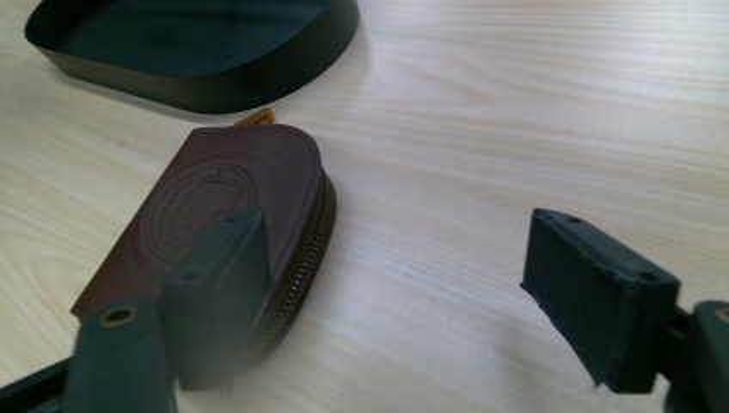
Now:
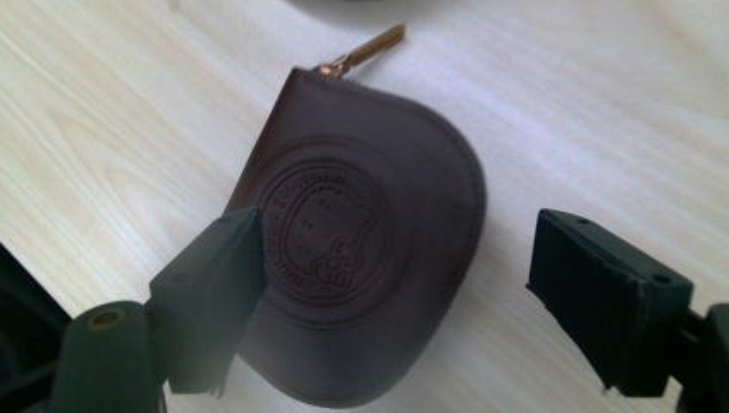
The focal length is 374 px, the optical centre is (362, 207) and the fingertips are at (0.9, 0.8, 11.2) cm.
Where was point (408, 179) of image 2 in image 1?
[266, 162]
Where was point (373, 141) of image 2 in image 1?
[243, 148]
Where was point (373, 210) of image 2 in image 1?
[241, 186]
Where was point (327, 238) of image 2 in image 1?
[205, 213]
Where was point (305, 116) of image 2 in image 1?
[197, 150]
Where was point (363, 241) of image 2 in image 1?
[233, 207]
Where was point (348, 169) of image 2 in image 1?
[224, 166]
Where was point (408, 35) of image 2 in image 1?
[275, 116]
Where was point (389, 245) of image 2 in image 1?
[253, 203]
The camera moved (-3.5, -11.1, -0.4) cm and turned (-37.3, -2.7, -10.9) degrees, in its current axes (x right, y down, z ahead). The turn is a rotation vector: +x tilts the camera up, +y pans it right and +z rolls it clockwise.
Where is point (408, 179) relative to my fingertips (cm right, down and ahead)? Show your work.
In image 1: (266, 162)
Lens distortion: small
Corrected for the turn = (266, 162) rotated by (37.3, 2.7, 10.9) degrees = (295, -179)
Disparity in y = -179 - 179 = -358 px
Pixels from centre = -179 - 207 = -386 px
Depth = (focal length × move down - pixels from centre × move ahead) / disparity = (374 × (-11.1) - (-386) × (-0.4)) / (-358) = (-4151.4 - 154.4) / (-358) = -4305.8 / (-358) = 12.0 cm
Right of the camera = (x - centre x) × depth / focal length = (408 - 362) × 12.0 / 374 = 1.5 cm
Down from the camera = (y - centre y) × depth / focal length = (179 - 207) × 12.0 / 374 = -0.9 cm
From the fingertips = (right, down, depth) - fingertips = (1.5, -0.9, 12.0) - (0.9, 0.8, 11.2) = (0.6, -1.7, 0.8) cm
Between the fingers? maybe
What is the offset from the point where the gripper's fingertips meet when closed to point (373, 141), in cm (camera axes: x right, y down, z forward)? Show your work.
In image 1: (243, 148)
Lens distortion: small
Corrected for the turn = (243, 148) rotated by (37.3, 2.7, 10.9) degrees = (263, -214)
Disparity in y = -214 - 141 = -355 px
Pixels from centre = -214 - 207 = -421 px
Depth = (focal length × move down - pixels from centre × move ahead) / disparity = (374 × (-11.1) - (-421) × (-0.4)) / (-355) = (-4151.4 - 168.4) / (-355) = -4319.8 / (-355) = 12.2 cm
Right of the camera = (x - centre x) × depth / focal length = (373 - 362) × 12.2 / 374 = 0.4 cm
Down from the camera = (y - centre y) × depth / focal length = (141 - 207) × 12.2 / 374 = -2.2 cm
From the fingertips = (right, down, depth) - fingertips = (0.4, -2.2, 12.2) - (0.9, 0.8, 11.2) = (-0.5, -3.0, 1.0) cm
Between the fingers? no
